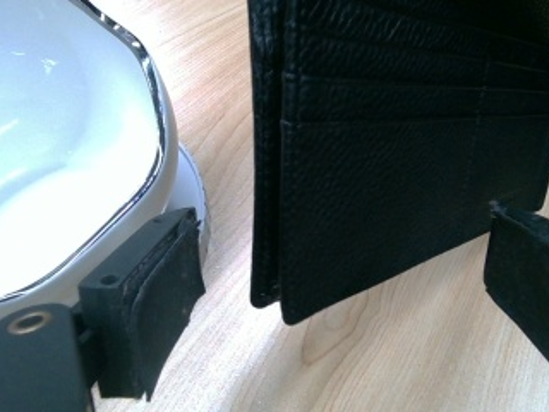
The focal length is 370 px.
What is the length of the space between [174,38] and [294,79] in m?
0.252

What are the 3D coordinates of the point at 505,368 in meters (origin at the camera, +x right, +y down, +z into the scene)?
(0.110, 0.077, 0.168)

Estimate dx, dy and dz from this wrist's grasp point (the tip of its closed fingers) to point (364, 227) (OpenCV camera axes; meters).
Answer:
(0.012, 0.000, 0.014)

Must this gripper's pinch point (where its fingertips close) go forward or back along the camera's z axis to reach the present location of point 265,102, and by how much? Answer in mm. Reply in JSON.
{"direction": "back", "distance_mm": 25}

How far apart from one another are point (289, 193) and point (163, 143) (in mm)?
65

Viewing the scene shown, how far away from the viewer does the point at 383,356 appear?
0.559 ft

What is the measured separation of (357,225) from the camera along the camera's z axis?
4.87 inches

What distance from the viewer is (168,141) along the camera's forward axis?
14.7 centimetres

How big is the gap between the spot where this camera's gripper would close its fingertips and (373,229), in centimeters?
2.2

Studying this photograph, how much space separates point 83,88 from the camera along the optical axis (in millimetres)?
190

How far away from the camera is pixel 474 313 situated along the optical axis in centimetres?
18.2

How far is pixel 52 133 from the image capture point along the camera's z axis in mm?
197

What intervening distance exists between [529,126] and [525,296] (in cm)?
12.9

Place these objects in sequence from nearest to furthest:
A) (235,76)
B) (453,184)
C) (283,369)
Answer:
(453,184) < (283,369) < (235,76)

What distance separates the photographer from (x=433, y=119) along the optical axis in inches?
4.75

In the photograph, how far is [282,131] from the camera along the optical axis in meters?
0.088

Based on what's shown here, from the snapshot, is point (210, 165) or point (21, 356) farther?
point (210, 165)

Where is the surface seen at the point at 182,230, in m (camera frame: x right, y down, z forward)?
(-0.022, 0.006, 0.092)

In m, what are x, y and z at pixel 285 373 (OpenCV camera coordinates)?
(0.005, 0.075, 0.166)

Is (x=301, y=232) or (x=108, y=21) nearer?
(x=301, y=232)

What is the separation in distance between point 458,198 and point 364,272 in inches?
2.19

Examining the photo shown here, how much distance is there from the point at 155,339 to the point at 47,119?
0.162m

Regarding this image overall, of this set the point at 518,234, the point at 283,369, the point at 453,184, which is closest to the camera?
the point at 518,234

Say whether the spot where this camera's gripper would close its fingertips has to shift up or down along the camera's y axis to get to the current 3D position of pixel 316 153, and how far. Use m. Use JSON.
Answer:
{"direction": "up", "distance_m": 0.023}

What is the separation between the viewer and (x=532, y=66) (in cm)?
16.1

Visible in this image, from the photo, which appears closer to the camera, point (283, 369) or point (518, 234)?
point (518, 234)

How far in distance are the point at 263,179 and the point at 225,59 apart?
0.220m
